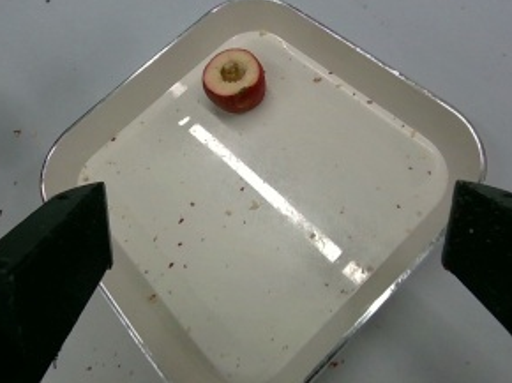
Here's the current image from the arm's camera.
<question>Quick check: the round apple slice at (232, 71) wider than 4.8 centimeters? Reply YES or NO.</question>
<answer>NO</answer>
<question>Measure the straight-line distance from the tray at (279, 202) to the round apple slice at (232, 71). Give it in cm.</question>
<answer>about 6.7 centimeters</answer>
